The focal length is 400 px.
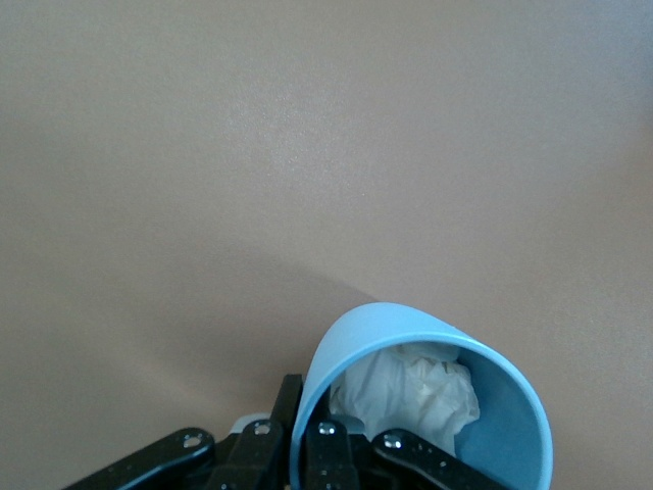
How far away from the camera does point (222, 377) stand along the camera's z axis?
220mm

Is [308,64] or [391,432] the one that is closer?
[391,432]

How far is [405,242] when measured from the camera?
0.724 ft

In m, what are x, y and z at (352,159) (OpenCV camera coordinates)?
(0.013, -0.050, 0.219)

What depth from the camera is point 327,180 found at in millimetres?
219

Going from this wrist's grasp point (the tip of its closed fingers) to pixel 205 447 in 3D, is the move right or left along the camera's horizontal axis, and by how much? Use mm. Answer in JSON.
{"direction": "left", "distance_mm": 24}

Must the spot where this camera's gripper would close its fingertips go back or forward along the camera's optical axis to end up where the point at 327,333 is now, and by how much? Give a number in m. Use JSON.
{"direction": "forward", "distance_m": 0.051}

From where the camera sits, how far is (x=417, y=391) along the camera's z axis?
161 mm

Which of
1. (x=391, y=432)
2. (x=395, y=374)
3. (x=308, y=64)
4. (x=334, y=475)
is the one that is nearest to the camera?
(x=334, y=475)

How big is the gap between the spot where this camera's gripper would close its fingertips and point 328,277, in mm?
73

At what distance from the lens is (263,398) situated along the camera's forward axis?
22.0 centimetres

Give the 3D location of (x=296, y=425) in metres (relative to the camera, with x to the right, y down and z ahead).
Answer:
(-0.010, 0.054, 0.121)

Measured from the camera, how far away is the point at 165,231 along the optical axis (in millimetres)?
217

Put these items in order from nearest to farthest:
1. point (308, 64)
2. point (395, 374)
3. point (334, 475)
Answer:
point (334, 475), point (395, 374), point (308, 64)

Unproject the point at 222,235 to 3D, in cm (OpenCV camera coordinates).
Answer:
(-5.9, -0.8, 21.8)

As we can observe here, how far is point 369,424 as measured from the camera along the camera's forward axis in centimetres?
16.2

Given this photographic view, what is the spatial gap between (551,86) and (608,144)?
0.046 m

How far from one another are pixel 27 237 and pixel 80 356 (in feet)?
0.236

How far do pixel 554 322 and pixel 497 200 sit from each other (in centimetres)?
7.7

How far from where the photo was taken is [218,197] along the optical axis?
0.714ft

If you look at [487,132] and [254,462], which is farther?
[487,132]

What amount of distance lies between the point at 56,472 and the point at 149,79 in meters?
0.224

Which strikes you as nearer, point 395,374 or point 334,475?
point 334,475

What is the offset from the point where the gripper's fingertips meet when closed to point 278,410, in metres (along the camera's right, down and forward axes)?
(-0.007, -0.008, -0.032)

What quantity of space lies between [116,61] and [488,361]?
239mm

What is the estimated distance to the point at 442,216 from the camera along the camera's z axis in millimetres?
221

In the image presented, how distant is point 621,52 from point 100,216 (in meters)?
0.306
